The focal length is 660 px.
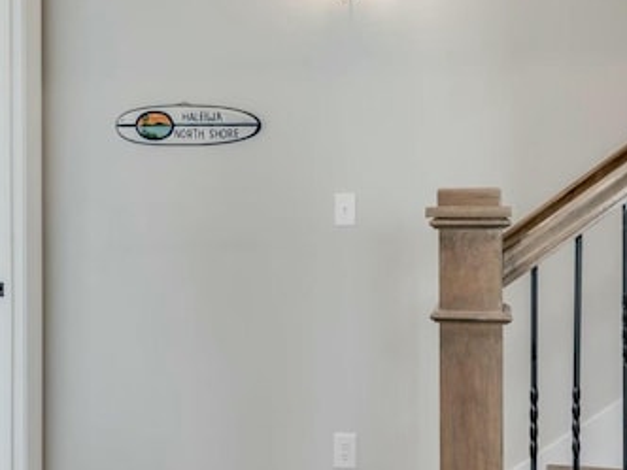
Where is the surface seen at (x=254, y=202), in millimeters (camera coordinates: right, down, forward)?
(-222, -124, 2510)

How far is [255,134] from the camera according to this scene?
8.17ft

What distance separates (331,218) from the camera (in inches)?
96.2

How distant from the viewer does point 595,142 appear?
2.22m

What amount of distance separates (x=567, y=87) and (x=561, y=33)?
0.63ft

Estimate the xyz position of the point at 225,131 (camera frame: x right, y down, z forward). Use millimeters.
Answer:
(-331, -397, 2513)

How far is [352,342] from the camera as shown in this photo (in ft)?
8.01

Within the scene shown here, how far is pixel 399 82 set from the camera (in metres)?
2.37

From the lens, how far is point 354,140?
7.91 feet

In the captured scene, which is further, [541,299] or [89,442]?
[89,442]

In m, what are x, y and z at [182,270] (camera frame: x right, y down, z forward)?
(-0.50, 0.14, 2.59)

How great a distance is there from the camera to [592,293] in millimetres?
2238

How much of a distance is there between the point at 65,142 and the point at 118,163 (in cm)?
24

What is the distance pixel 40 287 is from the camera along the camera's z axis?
2.68m

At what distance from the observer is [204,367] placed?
258 centimetres

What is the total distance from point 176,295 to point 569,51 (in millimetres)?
1705

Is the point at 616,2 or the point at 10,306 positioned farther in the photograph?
the point at 10,306

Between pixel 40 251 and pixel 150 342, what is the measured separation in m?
0.57

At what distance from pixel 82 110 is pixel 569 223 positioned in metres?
2.03

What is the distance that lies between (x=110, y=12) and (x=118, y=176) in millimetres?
648
